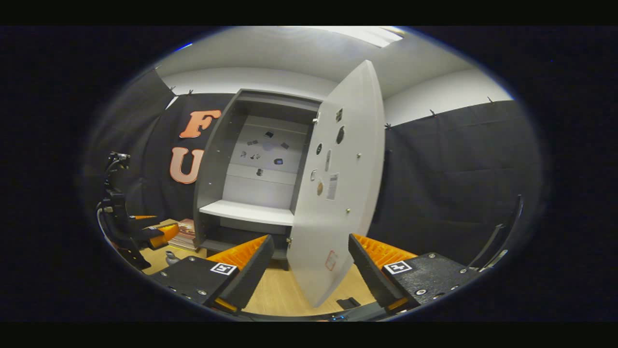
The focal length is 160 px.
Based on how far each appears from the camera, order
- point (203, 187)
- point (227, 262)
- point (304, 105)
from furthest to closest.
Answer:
point (304, 105), point (203, 187), point (227, 262)

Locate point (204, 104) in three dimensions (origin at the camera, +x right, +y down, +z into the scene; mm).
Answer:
(-835, -661, 867)

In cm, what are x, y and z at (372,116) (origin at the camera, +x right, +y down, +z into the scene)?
(8.7, -9.6, 18.3)

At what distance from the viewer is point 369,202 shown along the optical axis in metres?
0.162

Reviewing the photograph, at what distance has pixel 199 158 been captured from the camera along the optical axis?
871mm

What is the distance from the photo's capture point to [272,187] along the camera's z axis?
0.826m

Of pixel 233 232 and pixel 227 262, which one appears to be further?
pixel 233 232

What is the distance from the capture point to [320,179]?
35.0 cm

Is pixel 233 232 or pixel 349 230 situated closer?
pixel 349 230

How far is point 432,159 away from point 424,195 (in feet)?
0.987

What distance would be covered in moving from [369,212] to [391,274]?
0.105m

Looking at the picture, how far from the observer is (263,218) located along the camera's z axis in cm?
54.9

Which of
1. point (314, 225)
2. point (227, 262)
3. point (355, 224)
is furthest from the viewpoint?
point (314, 225)

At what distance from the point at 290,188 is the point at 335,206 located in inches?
24.77

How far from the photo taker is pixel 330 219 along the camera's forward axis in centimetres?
24.4

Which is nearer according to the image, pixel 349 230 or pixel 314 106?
pixel 349 230

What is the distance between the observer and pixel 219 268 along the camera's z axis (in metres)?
0.065

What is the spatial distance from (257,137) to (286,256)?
72.7 centimetres

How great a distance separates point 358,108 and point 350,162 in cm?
11.2

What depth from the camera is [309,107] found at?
0.629 m

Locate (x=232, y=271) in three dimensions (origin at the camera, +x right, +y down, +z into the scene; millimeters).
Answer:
(-46, 63, 66)

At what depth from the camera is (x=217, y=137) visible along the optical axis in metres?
0.502

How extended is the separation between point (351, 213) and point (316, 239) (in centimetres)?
13.4
